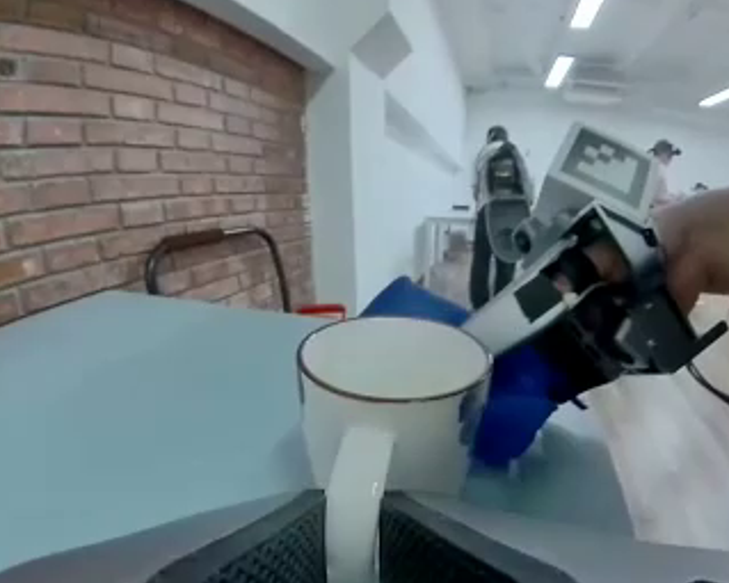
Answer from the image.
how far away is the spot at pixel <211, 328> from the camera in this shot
Roughly 42.7 centimetres

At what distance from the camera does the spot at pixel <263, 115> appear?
Roughly 109.2 centimetres

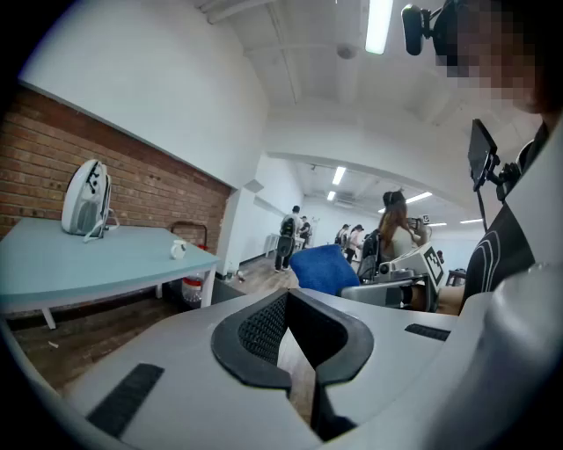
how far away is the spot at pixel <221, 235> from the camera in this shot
Roughly 194.0 centimetres

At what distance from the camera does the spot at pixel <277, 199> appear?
Roughly 354.7 centimetres

